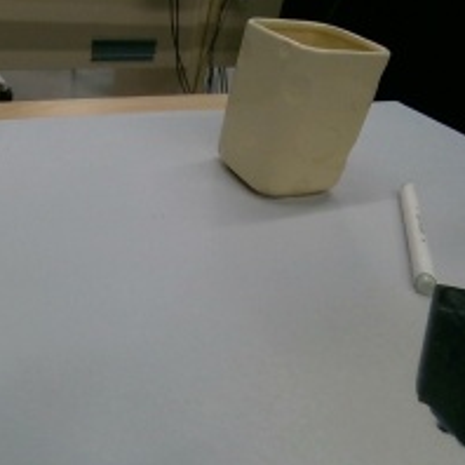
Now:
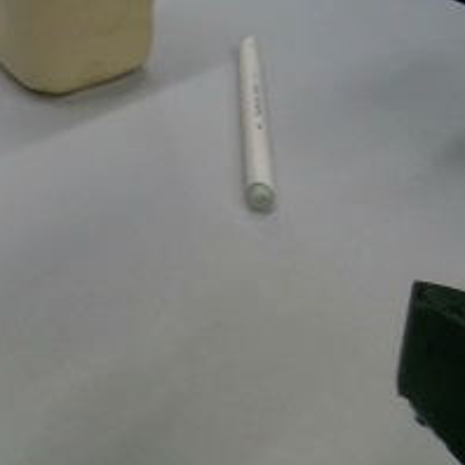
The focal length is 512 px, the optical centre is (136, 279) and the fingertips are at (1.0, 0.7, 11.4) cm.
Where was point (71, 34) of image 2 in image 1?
[297, 157]
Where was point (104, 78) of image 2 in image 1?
[304, 192]
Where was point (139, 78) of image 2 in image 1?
[326, 197]
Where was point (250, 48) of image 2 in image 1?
[410, 191]
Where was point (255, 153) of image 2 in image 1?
[421, 256]
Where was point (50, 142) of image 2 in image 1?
[267, 224]
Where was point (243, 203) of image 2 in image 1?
[410, 286]
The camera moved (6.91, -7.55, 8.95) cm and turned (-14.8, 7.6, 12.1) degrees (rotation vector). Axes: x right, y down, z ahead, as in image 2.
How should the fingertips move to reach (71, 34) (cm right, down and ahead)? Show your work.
In image 1: (297, 157)
Lens distortion: small
Without the rotation = (297, 157) rotated by (14.8, -7.6, -12.1) degrees = (193, -16)
Shift in x = 193 − 71 = 122 px
Pixels from centre = 193 − 136 = 57 px
Depth = (focal length × move right − pixels from centre × move ahead) / shift = (512 × 6.91 − 57 × 8.95) / 122 = (3537.92 − 510.15) / 122 = 3027.77 / 122 = 24.8 cm
Right of the camera = (x − centre x) × depth / focal length = (71 − 136) × 24.8 / 512 = -3.1 cm
Down from the camera = (y − centre y) × depth / focal length = (34 − 279) × 24.8 / 512 = -11.9 cm
Offset = (right, down, depth) − fingertips = (-3.1, -11.9, 24.8) − (1.0, 0.7, 11.4) = (-4.1, -12.6, 13.4) cm
Between the fingers? no
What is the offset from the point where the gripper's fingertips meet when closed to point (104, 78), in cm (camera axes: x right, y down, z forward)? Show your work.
In image 1: (304, 192)
Lens distortion: small
Without the rotation = (304, 192) rotated by (14.8, -7.6, -12.1) degrees = (206, 23)
Shift in x = 206 − 104 = 102 px
Pixels from centre = 206 − 136 = 70 px
Depth = (focal length × move right − pixels from centre × move ahead) / shift = (512 × 6.91 − 70 × 8.95) / 102 = (3537.92 − 626.5) / 102 = 2911.42 / 102 = 28.5 cm
Right of the camera = (x − centre x) × depth / focal length = (104 − 136) × 28.5 / 512 = -1.8 cm
Down from the camera = (y − centre y) × depth / focal length = (78 − 279) × 28.5 / 512 = -11.2 cm
Offset = (right, down, depth) − fingertips = (-1.8, -11.2, 28.5) − (1.0, 0.7, 11.4) = (-2.8, -11.9, 17.1) cm
Between the fingers? no
